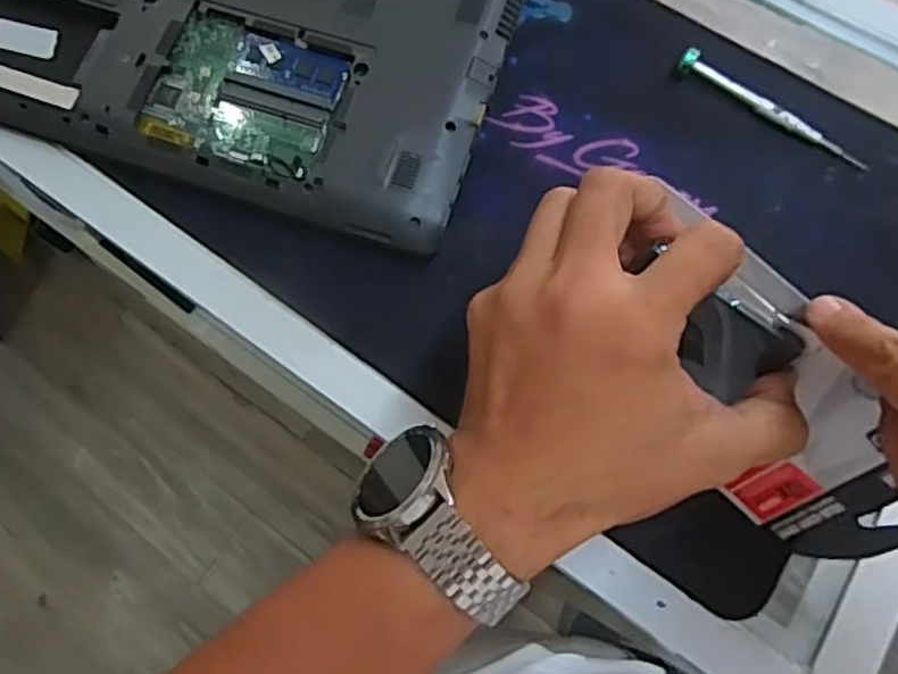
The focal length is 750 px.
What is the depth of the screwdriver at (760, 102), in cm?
44.1
